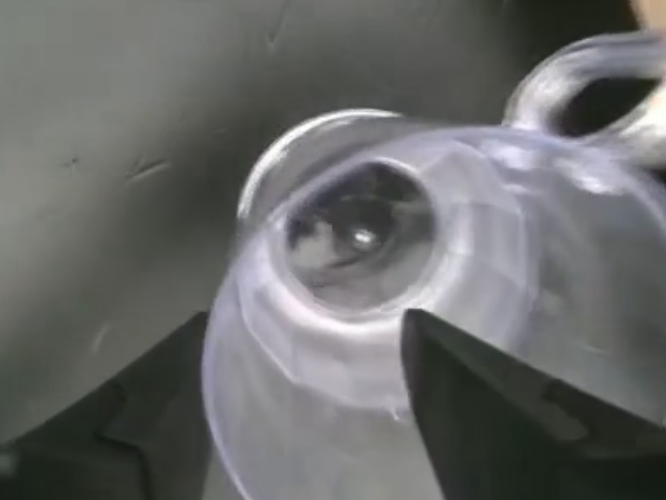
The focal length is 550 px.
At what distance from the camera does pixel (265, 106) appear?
~0.15 meters

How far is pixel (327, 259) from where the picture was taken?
~0.14 meters

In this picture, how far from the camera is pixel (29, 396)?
~0.17 meters

